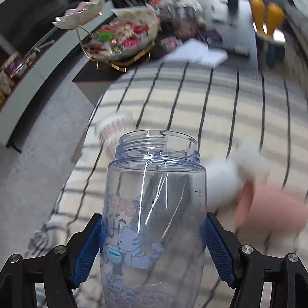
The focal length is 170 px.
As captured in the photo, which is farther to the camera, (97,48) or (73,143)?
(73,143)

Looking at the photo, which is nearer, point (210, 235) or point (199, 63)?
point (210, 235)

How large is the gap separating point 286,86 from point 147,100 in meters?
0.339

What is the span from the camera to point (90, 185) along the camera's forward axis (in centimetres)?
30.9

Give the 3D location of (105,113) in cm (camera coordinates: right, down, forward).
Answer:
(-11.0, -9.4, 37.1)

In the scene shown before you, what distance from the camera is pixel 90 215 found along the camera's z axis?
0.937 feet

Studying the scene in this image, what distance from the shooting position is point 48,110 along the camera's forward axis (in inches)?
49.67

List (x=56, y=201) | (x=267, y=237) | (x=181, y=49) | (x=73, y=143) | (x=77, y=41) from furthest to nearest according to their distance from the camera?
1. (x=77, y=41)
2. (x=73, y=143)
3. (x=181, y=49)
4. (x=56, y=201)
5. (x=267, y=237)

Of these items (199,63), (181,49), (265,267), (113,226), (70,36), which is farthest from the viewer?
(70,36)

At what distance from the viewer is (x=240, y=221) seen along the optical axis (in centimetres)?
17.8

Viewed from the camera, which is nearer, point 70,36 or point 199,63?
point 199,63

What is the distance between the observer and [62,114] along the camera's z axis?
1.179 meters

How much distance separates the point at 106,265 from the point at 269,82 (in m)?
0.445

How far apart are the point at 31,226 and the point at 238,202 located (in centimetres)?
122.7

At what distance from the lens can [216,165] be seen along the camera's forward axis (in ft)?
0.717

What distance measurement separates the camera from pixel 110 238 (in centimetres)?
8.3

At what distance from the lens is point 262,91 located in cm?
30.5

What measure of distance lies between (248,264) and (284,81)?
441 mm

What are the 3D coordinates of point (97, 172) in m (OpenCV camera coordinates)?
(-0.110, 0.035, 0.316)

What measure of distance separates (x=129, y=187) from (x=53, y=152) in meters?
1.178

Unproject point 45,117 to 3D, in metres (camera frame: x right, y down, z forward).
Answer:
(-0.935, -0.341, 1.238)

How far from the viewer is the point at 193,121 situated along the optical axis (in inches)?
12.35

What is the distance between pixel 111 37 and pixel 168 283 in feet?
2.301
